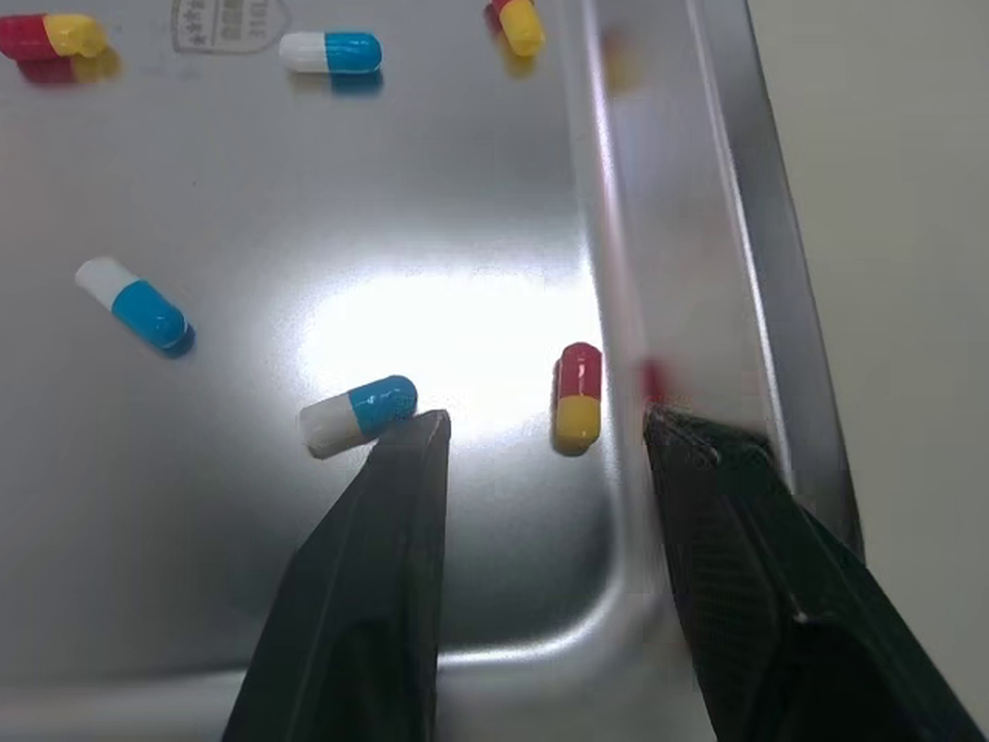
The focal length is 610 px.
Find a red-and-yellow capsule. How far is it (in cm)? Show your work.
Pixel: (578, 371)
Edge pixels: (576, 452), (581, 344)
Span in pixels = √((581 - 576)² + (452 - 344)²) = 108 px
Real span ≈ 2.0 cm
Depth = focal length · real span / span in pixels = 610 · 2.0 / 108 = 11.3 cm
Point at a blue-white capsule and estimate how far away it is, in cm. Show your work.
Pixel: (345, 421)
Edge pixels: (304, 437), (416, 392)
Span in pixels = √((416 - 304)² + (437 - 392)²) = 121 px
Real span ≈ 2.1 cm
Depth = focal length · real span / span in pixels = 610 · 2.1 / 121 = 10.6 cm
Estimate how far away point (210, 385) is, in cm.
11.0
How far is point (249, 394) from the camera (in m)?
0.110
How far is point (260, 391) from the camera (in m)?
0.110
